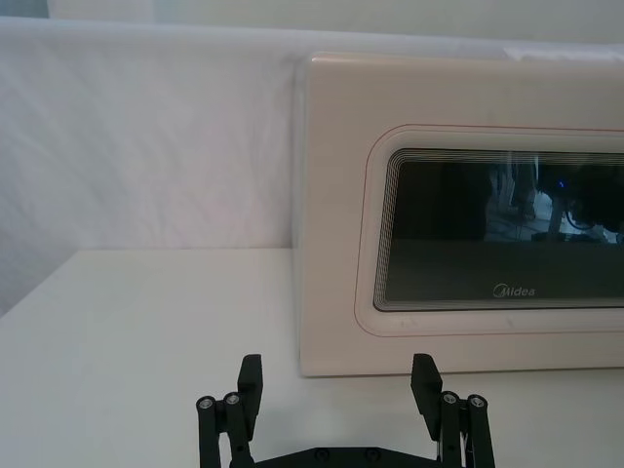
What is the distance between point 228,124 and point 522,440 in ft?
1.477

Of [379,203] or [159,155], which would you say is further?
[159,155]

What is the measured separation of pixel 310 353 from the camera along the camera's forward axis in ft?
1.010

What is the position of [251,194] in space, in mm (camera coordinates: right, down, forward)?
(-90, -56, 543)

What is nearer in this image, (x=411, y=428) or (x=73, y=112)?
(x=411, y=428)

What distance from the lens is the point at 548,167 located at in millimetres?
258

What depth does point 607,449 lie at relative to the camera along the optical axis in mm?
269

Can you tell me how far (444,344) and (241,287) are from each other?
253 mm

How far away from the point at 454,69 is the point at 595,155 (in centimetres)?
11.8

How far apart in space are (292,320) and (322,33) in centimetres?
35.1

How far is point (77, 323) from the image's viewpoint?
1.277 ft

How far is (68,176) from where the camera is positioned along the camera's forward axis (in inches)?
19.92

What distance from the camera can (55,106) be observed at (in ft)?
1.540

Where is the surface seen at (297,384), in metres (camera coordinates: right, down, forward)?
(-0.015, 0.128, 0.329)

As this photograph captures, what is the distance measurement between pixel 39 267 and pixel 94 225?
0.349 feet

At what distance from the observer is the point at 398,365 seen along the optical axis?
31.7 cm

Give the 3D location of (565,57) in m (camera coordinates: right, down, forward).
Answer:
(0.329, -0.234, 0.504)

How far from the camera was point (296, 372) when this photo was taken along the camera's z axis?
1.117ft

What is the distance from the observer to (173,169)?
51.7 centimetres

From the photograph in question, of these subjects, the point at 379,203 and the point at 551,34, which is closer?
the point at 379,203

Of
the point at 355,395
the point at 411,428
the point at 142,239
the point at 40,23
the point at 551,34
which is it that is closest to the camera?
the point at 411,428

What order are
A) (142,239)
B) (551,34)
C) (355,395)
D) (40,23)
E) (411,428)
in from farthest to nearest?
(551,34) > (142,239) > (40,23) > (355,395) > (411,428)

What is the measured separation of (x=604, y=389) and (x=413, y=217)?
230mm
